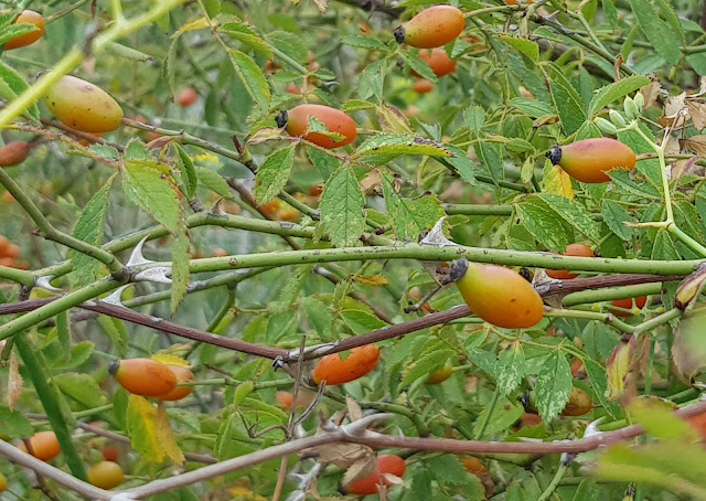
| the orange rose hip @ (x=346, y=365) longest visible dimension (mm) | 19 |
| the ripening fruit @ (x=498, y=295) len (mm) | 22 |
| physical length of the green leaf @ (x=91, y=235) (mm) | 27 |
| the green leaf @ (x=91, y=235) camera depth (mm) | 362 |
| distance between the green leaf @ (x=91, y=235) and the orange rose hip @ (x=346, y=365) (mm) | 86 |
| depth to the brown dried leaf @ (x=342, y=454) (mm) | 336 |
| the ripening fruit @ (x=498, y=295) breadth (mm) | 12 |
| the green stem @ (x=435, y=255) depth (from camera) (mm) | 339 |
